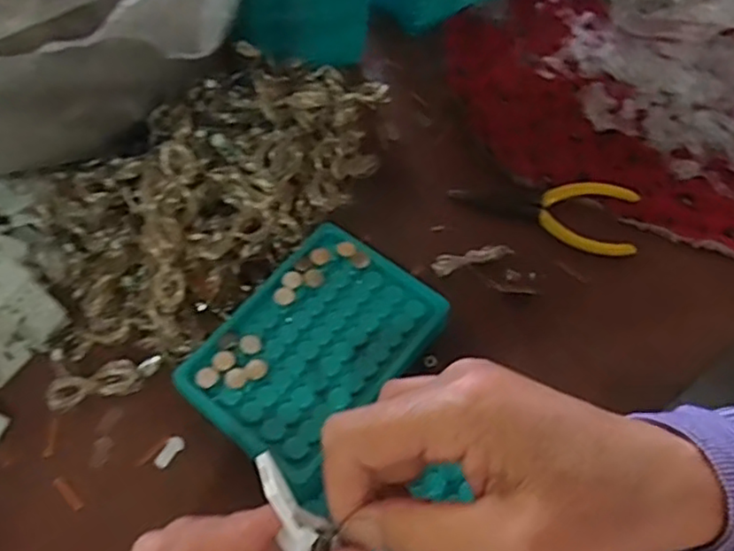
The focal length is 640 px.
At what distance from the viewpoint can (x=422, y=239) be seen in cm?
42.7

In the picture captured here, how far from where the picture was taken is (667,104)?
47.9 centimetres

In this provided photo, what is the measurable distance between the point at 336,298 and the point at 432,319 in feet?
0.188

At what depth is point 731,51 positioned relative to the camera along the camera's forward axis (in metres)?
0.510

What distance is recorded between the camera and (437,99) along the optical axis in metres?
0.487

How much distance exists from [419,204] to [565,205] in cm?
9.8

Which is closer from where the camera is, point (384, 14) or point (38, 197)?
point (38, 197)

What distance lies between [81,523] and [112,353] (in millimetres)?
94

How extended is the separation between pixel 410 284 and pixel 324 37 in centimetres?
21.6

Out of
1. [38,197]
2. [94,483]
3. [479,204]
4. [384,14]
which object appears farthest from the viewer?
[384,14]

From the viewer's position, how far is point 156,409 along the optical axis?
370 millimetres

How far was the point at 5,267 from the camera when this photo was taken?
0.378 metres

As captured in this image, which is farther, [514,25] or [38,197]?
[514,25]

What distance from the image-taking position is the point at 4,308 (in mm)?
376

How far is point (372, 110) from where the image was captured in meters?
0.466

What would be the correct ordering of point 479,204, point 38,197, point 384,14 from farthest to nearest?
point 384,14, point 479,204, point 38,197

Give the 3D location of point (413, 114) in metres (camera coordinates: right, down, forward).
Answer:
(0.035, -0.121, 0.482)

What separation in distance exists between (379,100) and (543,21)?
0.537 ft

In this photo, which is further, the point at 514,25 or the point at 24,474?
the point at 514,25

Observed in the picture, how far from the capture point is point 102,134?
15.40 inches

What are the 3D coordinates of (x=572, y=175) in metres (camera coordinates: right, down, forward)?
(0.141, -0.068, 0.440)

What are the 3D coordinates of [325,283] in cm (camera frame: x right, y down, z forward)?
(-2.5, 0.4, 38.0)

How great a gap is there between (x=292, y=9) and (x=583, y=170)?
22.9 cm
